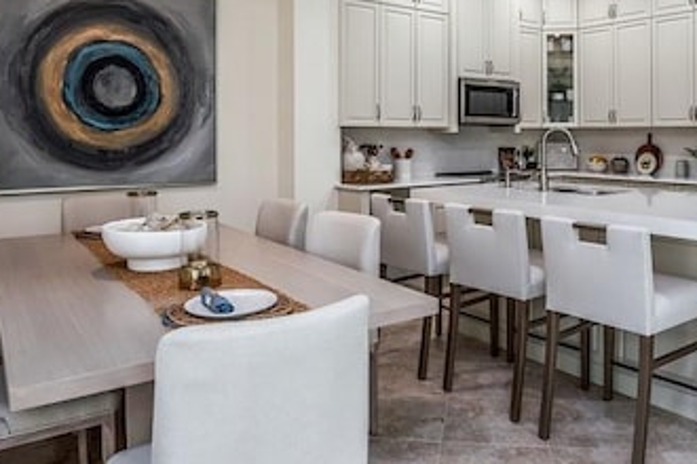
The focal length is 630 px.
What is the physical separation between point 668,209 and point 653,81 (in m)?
2.95

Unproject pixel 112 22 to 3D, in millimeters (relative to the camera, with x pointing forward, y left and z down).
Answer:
(3799, 1366, -1249)

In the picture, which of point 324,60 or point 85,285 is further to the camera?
point 324,60

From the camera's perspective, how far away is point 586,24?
17.7 ft

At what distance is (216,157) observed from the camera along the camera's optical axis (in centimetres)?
429

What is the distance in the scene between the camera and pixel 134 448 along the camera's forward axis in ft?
5.50

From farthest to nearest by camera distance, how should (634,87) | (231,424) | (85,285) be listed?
1. (634,87)
2. (85,285)
3. (231,424)

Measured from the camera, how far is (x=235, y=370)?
1158 millimetres

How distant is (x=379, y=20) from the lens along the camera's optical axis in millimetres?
4654

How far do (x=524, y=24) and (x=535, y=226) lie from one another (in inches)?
116

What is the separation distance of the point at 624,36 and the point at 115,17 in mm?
3987

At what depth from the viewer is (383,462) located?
244 centimetres

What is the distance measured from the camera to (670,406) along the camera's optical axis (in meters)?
2.70

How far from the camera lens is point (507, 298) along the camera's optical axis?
9.49 feet

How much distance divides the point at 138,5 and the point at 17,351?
292cm

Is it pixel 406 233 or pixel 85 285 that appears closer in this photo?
pixel 85 285

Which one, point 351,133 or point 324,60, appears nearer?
point 324,60

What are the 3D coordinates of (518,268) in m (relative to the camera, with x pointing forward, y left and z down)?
(2.61, -0.71, 0.15)

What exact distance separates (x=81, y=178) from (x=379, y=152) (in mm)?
2269

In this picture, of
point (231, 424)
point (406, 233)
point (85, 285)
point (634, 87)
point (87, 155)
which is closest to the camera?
point (231, 424)

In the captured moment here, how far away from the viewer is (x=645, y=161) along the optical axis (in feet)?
17.5

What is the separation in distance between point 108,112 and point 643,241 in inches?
121

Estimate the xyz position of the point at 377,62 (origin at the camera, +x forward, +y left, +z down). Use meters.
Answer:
(4.69, -0.22, -1.29)
